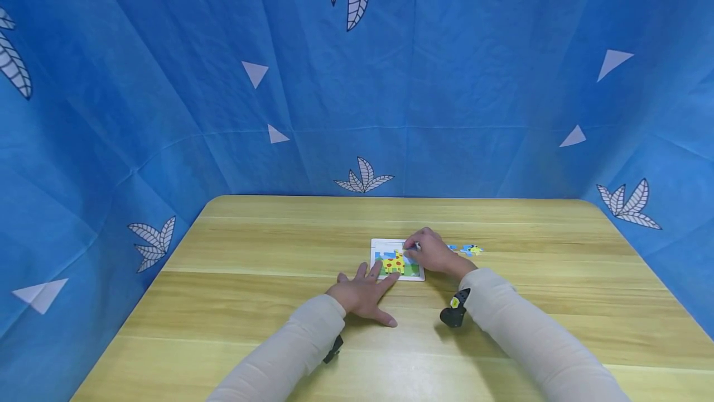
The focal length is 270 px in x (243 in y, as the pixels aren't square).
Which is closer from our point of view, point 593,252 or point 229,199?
point 593,252

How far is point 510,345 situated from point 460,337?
0.423 ft

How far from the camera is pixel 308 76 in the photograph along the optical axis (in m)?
0.506

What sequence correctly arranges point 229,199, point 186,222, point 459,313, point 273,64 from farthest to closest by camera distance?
point 229,199
point 186,222
point 273,64
point 459,313

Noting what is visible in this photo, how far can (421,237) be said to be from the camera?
54.4 centimetres

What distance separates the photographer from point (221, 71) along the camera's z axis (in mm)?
522

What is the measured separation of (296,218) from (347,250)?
171mm

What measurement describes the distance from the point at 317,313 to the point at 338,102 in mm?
427

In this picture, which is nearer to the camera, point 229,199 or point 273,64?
point 273,64

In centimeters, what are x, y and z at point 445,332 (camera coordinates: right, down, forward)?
(15.7, 25.2, 46.7)

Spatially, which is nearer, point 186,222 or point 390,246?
point 390,246

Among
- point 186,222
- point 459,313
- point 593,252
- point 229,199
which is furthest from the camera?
point 229,199

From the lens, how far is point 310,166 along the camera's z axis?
674mm

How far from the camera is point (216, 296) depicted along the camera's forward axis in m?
0.534

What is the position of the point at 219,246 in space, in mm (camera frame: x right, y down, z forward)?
(-316, 118, 634)

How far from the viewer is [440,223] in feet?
2.105

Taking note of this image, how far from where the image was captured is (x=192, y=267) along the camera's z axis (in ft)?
1.929

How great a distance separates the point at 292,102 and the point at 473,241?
20.01 inches

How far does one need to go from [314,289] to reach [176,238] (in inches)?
14.64

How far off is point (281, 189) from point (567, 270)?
69.1 centimetres

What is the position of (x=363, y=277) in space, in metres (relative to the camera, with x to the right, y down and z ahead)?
(0.016, 0.162, 0.516)

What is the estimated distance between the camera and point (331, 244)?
2.024ft

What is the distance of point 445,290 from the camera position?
52.6cm
